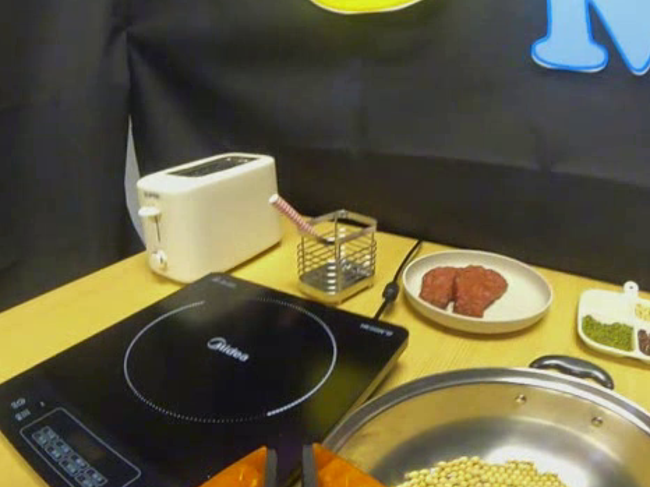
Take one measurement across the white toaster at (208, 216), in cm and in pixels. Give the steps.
Real size ≈ 20.3 cm
Edge pixels: (142, 233), (269, 202)
Size in pixels = √((269 - 142)² + (233 - 202)²) = 131 px
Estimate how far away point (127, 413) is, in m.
0.327
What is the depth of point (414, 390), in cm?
32.4
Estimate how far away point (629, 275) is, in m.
0.546
